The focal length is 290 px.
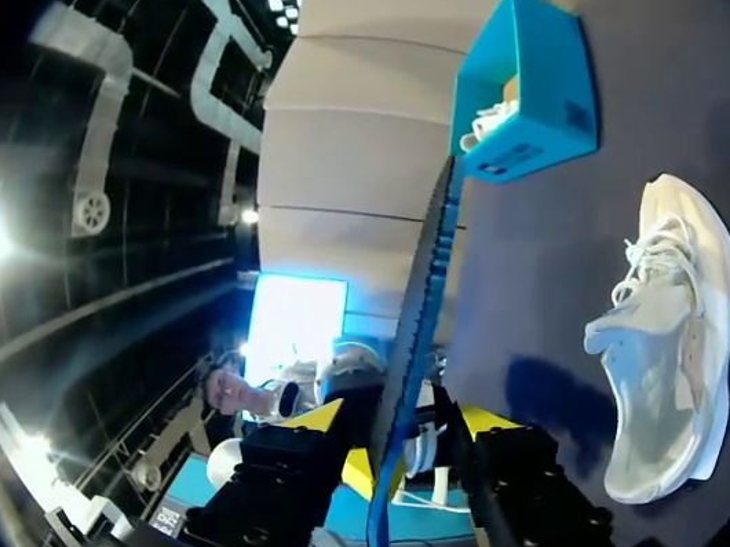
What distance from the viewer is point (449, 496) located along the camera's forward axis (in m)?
1.94

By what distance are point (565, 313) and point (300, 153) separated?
180.7 centimetres

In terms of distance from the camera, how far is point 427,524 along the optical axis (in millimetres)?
1772

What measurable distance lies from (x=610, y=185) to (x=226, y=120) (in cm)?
656.5

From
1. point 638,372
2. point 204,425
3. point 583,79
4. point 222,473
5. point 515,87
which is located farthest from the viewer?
point 204,425

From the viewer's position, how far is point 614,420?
0.21 meters

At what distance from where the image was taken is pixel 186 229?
495.2cm

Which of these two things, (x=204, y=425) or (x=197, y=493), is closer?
(x=197, y=493)

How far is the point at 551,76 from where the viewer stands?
27.6 cm

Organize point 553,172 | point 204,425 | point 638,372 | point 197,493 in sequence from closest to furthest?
point 638,372
point 553,172
point 197,493
point 204,425

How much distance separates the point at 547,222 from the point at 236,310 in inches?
282.68

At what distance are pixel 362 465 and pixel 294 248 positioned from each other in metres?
2.00

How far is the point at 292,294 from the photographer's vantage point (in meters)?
1.95

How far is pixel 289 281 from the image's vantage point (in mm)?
1968

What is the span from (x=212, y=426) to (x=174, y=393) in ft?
4.56

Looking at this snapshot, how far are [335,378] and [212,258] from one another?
6.43 meters

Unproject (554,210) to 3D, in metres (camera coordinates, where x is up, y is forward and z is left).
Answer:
(0.115, 0.410, -0.317)

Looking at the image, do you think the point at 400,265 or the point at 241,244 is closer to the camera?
the point at 400,265

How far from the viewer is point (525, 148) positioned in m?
0.39

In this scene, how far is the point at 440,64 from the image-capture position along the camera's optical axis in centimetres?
164.7

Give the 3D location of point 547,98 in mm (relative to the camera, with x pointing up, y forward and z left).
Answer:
(245, 282, -234)

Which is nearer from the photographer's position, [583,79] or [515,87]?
[583,79]

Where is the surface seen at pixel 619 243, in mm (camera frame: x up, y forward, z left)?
(46, 255, -310)
